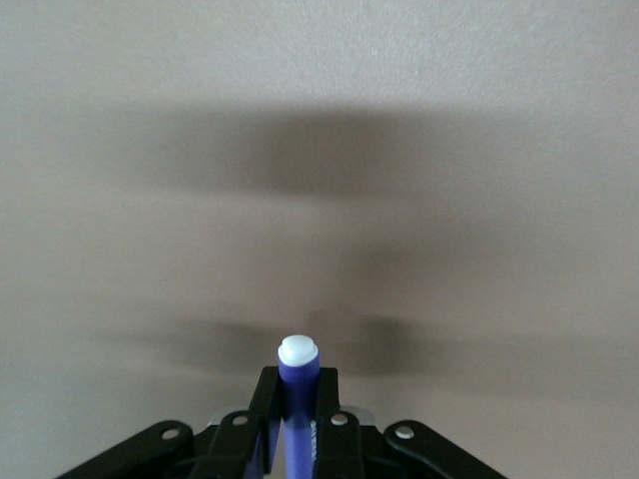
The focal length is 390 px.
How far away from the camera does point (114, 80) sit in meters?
0.15

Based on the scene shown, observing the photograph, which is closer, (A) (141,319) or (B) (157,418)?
(A) (141,319)

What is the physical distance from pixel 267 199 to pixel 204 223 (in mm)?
29

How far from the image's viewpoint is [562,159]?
14.4cm

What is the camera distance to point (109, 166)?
158 millimetres

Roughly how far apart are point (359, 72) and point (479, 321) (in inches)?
4.55

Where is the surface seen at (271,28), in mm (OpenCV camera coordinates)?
(-17, -74, 136)

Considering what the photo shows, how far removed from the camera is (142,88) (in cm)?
14.6

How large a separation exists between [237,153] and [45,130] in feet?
0.26

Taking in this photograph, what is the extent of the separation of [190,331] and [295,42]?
133mm

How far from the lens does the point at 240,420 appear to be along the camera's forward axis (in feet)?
0.38

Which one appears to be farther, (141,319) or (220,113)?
(141,319)

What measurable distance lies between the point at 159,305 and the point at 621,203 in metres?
0.20

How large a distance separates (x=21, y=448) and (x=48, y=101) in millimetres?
198

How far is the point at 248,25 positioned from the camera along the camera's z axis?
0.14 metres

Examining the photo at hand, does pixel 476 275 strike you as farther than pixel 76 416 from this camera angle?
No

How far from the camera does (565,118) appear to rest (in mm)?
139

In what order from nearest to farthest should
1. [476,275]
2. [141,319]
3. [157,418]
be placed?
[476,275] < [141,319] < [157,418]

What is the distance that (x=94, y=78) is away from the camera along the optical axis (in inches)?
5.75

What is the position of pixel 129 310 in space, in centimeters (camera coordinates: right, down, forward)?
(-8.9, 3.3, 18.2)

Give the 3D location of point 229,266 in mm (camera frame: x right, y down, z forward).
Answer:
(-39, 12, 170)

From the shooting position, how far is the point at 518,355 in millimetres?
175

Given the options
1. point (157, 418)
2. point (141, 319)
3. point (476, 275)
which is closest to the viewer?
point (476, 275)
